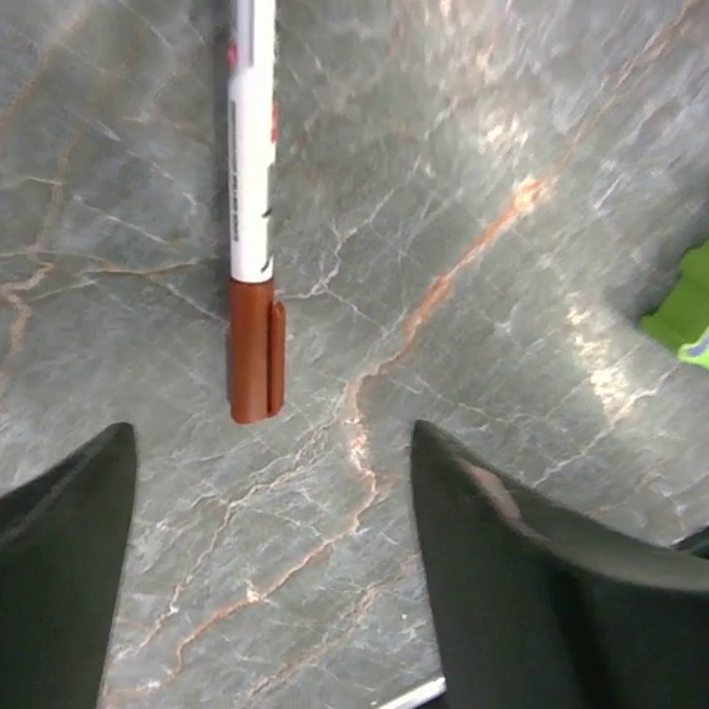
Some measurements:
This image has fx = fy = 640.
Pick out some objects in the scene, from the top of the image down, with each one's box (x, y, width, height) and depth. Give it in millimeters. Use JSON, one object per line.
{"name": "white stick", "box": [227, 0, 49, 284], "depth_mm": 138}
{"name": "white and brown marker", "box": [227, 0, 60, 424], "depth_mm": 160}

